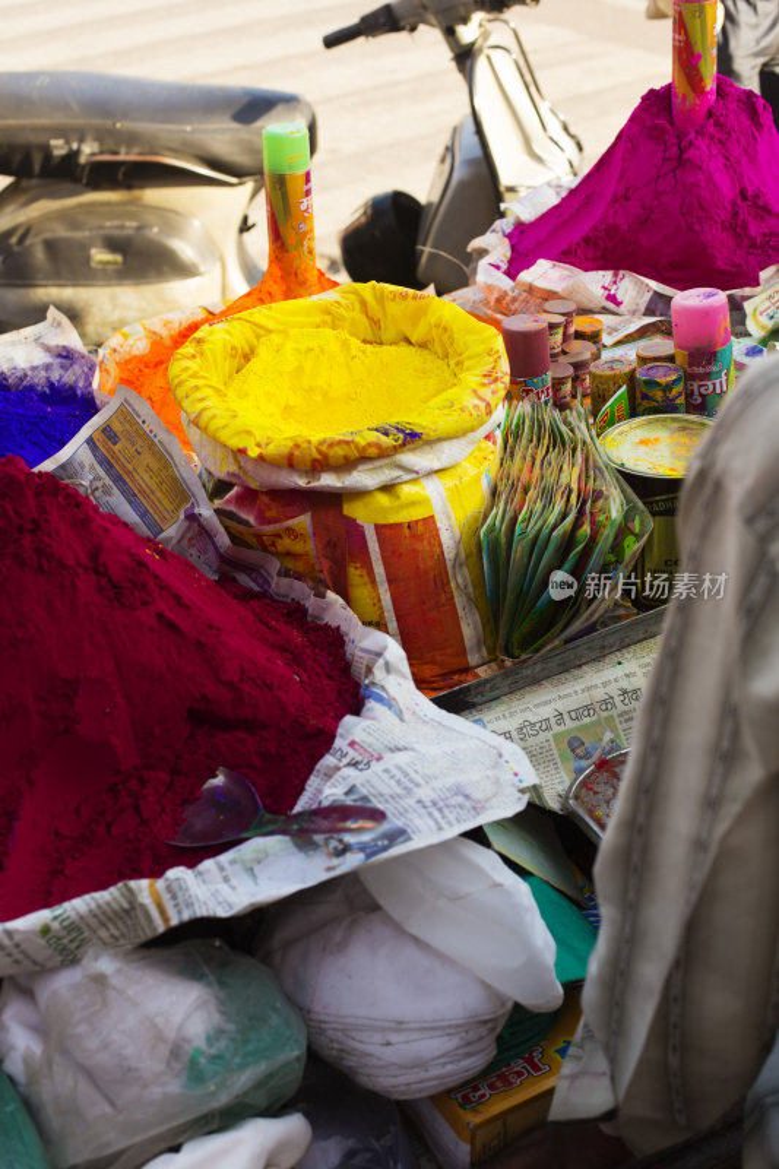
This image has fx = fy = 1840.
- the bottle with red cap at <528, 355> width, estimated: 0.040 meters
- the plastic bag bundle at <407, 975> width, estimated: 0.224 meters
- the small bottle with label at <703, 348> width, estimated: 0.061 meters
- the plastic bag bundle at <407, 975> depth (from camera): 1.493 meters
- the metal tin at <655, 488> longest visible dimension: 0.190 meters
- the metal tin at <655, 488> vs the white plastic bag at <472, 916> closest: the white plastic bag
